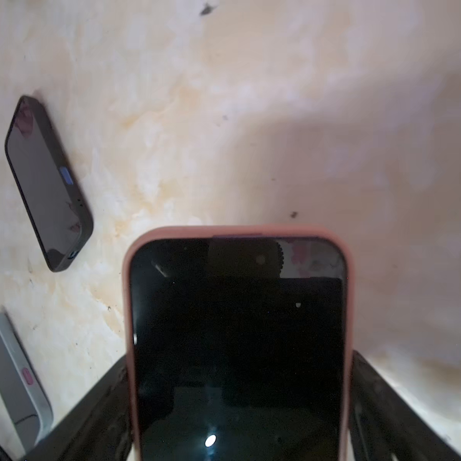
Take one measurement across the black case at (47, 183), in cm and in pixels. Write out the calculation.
True span ≈ 15.5 cm
Endpoints: (17, 103), (75, 256)
Span in the image = √((75 - 17)² + (256 - 103)²) = 164 px
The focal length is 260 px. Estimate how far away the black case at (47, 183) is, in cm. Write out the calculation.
Depth = focal length × true span / span in the image = 260 × 15.5 / 164 = 24.6 cm
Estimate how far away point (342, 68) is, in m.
0.11
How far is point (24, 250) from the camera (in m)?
0.28
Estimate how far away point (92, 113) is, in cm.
20.7
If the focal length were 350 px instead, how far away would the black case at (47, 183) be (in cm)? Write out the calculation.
Depth = focal length × true span / span in the image = 350 × 15.5 / 164 = 33.1 cm
